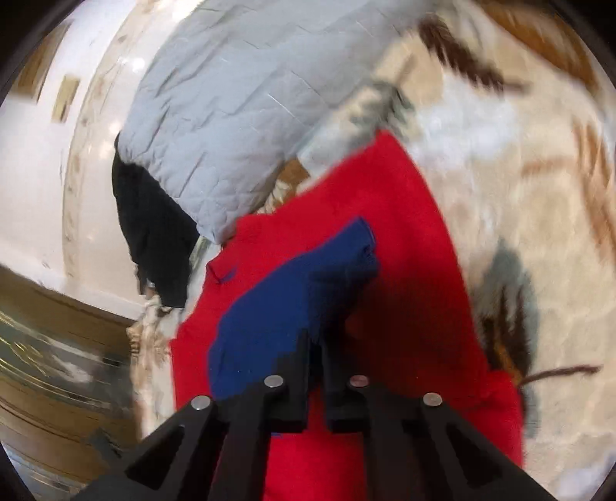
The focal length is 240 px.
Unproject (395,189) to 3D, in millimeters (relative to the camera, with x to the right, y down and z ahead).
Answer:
(49, -49, 129)

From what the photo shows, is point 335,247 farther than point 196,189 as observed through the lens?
No

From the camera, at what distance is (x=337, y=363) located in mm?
89

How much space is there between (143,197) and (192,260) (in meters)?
0.183

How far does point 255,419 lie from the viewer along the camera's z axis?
61mm

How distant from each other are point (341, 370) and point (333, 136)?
0.636 ft

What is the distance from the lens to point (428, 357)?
0.101 m

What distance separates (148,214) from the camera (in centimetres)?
39.8

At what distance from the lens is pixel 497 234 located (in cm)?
9.1

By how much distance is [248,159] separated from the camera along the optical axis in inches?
9.10

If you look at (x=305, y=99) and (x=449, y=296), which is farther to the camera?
(x=305, y=99)

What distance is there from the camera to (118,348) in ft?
3.062

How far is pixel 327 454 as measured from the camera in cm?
11.6

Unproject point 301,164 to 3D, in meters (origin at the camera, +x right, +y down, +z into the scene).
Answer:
(-0.011, -0.109, 0.224)

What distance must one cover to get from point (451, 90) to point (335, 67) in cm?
12.0

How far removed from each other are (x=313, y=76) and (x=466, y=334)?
0.256m

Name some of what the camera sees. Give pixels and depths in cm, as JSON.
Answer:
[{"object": "blue sleeve", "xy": [285, 308], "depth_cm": 16.9}]

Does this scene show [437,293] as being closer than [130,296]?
Yes
